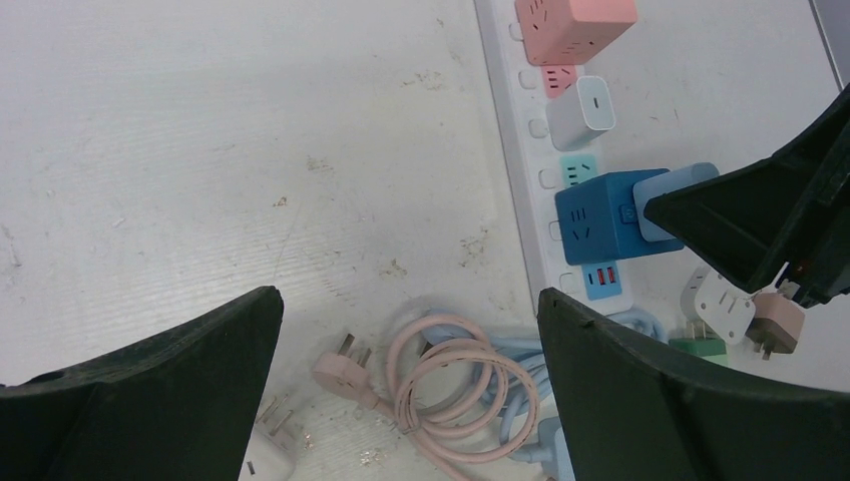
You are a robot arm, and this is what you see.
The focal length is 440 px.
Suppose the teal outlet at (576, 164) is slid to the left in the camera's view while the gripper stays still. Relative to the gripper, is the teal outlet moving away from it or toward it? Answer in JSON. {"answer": "toward it"}
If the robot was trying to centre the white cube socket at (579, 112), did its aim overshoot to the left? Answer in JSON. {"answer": "yes"}
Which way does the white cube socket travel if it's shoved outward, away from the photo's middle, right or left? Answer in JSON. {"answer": "right"}
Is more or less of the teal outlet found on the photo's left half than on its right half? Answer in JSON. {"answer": "less"}
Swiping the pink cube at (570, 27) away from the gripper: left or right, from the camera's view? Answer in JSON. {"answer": "right"}
